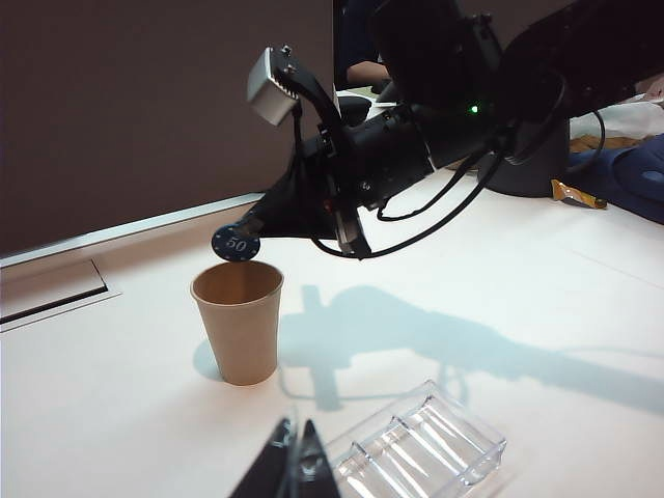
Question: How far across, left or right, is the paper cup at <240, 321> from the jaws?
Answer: Left 7.3 centimetres

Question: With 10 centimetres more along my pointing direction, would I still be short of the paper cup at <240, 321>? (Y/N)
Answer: Y

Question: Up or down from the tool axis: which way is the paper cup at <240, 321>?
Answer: Down

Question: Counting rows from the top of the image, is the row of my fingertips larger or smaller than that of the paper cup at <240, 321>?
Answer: Larger

